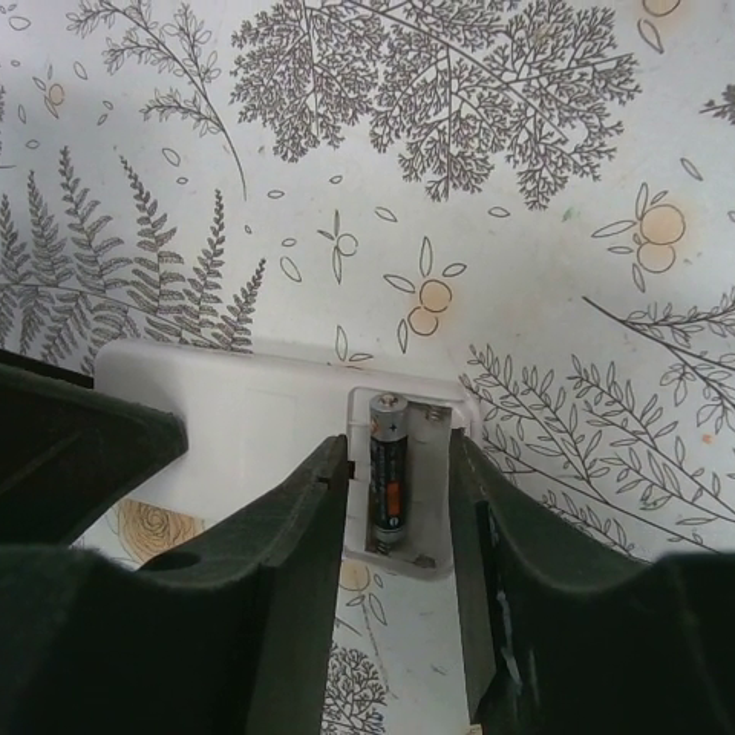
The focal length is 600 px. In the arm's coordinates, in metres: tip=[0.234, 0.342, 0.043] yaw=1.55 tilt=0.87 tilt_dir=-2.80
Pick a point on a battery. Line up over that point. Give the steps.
Battery: at (388, 409)
Where the gripper would land: (420, 440)
Gap right in the image ~ -0.007 m
Gap up in the image ~ 0.008 m
Image right, in the arm's axes = (cos(yaw), sin(yaw)) = (cos(1.55), sin(1.55)) = (0.021, 1.000)
Image up, in the arm's axes = (-sin(yaw), cos(yaw)) = (-1.000, 0.021)
Move = gap right * image right + gap up * image up = -0.007 * (0.021, 1.000) + 0.008 * (-1.000, 0.021) = (-0.008, -0.007) m
New position = tip + move = (0.234, 0.342) + (-0.008, -0.007) = (0.226, 0.335) m
Length of the move = sqrt((-0.008)**2 + (-0.007)**2) = 0.011 m
Lined up to begin with (within 0.02 m)? 0.011 < 0.02, so yes
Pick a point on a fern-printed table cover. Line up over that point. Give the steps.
Fern-printed table cover: at (608, 215)
Where the gripper would land: (420, 440)
Gap right in the image ~ 0.047 m
Gap up in the image ~ 0.058 m
Image right, in the arm's axes = (cos(yaw), sin(yaw)) = (cos(1.55), sin(1.55)) = (0.021, 1.000)
Image up, in the arm's axes = (-sin(yaw), cos(yaw)) = (-1.000, 0.021)
Move = gap right * image right + gap up * image up = 0.047 * (0.021, 1.000) + 0.058 * (-1.000, 0.021) = (-0.057, 0.048) m
New position = tip + move = (0.234, 0.342) + (-0.057, 0.048) = (0.177, 0.390) m
Length of the move = sqrt((-0.057)**2 + 0.048**2) = 0.075 m
Lined up to begin with (within 0.02 m)? 0.075 >= 0.02, so no
